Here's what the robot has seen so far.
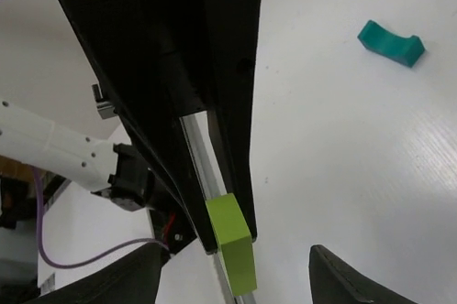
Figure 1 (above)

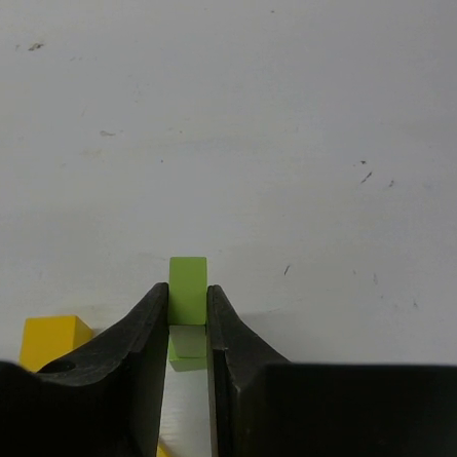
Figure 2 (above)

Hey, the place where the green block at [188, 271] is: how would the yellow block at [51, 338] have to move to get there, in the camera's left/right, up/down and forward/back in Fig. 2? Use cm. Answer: 6.4 right, 3.4 up and 4.5 back
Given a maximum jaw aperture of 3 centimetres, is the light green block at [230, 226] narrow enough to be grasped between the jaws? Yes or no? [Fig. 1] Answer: yes
